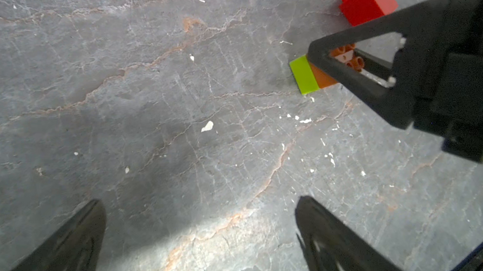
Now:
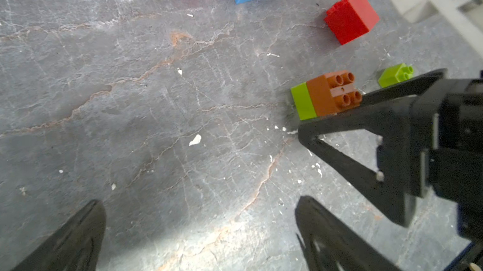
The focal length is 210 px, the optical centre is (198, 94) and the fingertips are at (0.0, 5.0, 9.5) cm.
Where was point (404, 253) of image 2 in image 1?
[417, 246]
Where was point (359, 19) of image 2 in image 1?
[377, 5]
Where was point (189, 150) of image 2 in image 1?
[201, 136]
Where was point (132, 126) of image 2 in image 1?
[145, 111]
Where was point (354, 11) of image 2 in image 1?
out of view
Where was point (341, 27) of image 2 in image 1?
[357, 14]
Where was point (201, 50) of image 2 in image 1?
[214, 36]
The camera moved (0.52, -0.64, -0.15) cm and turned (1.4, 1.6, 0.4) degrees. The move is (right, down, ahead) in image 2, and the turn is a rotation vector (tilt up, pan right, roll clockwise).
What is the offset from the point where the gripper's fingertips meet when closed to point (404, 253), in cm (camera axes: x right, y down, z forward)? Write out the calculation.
In image 1: (417, 246)
Lens distortion: small
With the camera's turn undone = (417, 246) rotated by (-1.4, -1.6, -0.4) degrees = (410, 248)
Shift in x = 410 - 404 = 6 px, too small to triangulate
Depth ~ 21.1 cm
Right of the camera ~ 20.8 cm
Down from the camera ~ 15.1 cm
Offset = (right, down, depth) - fingertips = (20.8, 15.1, 21.1) - (0.0, 5.0, 9.5) = (20.8, 10.1, 11.6) cm
Would the fingertips close on that exact spot? no
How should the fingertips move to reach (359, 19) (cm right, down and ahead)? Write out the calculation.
In image 1: (377, 5)
Lens distortion: small
With the camera's turn undone = (377, 5) rotated by (-1.4, -1.6, -0.4) degrees = (365, 12)
Shift in y = 12 - 19 = -7 px, too small to triangulate
Depth ~ 22.7 cm
Right of the camera ~ 17.5 cm
Down from the camera ~ -7.7 cm
Offset = (right, down, depth) - fingertips = (17.5, -7.7, 22.7) - (0.0, 5.0, 9.5) = (17.5, -12.7, 13.2) cm
Would the fingertips close on that exact spot? no
